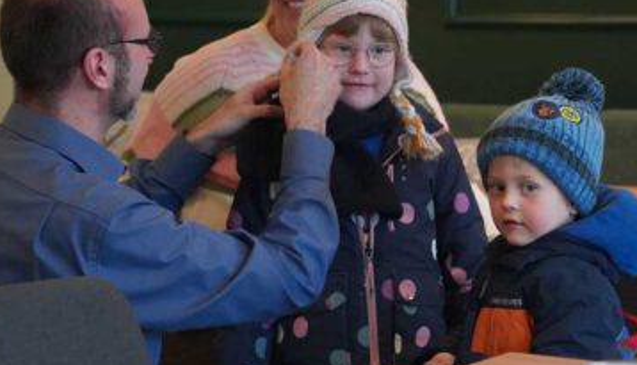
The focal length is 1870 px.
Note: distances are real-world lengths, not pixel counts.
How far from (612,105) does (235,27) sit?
1502mm

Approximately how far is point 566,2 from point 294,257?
12.1ft

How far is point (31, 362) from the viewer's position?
240 centimetres

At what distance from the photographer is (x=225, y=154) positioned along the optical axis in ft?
11.2

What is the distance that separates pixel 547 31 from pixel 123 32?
3734 millimetres

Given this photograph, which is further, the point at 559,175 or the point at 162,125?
the point at 162,125

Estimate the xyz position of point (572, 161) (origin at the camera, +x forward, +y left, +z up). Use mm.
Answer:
(2885, -392, 33)

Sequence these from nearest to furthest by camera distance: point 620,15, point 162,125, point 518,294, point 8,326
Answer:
point 8,326 → point 518,294 → point 162,125 → point 620,15

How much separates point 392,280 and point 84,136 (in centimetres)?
66

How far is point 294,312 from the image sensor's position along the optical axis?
315 cm

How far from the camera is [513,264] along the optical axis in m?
2.86

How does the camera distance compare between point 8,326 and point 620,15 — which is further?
point 620,15

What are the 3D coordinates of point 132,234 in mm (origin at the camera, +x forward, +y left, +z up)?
(2649, 262, -73)

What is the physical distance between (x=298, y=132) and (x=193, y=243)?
0.33 m

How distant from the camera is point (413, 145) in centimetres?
320

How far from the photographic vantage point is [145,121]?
3813 mm

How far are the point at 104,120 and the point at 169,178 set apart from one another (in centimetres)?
49

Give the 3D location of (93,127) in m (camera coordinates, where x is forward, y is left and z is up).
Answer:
(2.80, 0.34, 0.08)

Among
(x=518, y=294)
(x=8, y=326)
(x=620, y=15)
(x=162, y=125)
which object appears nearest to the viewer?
(x=8, y=326)

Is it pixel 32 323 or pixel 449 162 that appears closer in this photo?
pixel 32 323

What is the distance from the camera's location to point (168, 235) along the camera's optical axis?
2.68 m

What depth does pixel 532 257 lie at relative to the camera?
2841 millimetres

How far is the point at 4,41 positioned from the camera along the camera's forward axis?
2.81 m
